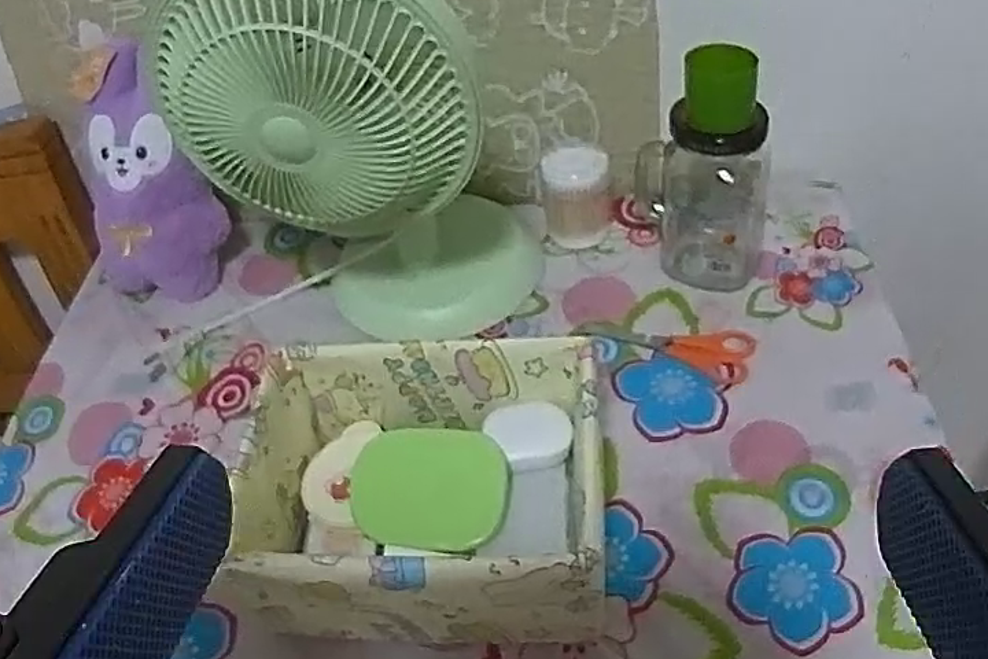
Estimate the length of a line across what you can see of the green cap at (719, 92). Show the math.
True size ~ 6.4 cm
Edges: (718, 135), (722, 43)
Size in the image = sqrt((722 - 718)**2 + (135 - 43)**2) = 92 px
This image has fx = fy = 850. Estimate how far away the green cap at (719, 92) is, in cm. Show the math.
Depth = focal length * true size / size in the image = 850 * 6.4 / 92 = 59.1 cm
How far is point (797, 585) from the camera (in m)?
0.45
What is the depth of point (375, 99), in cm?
45.7
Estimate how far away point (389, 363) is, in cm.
50.1
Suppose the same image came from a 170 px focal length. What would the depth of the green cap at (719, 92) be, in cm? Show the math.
Depth = focal length * true size / size in the image = 170 * 6.4 / 92 = 11.8 cm
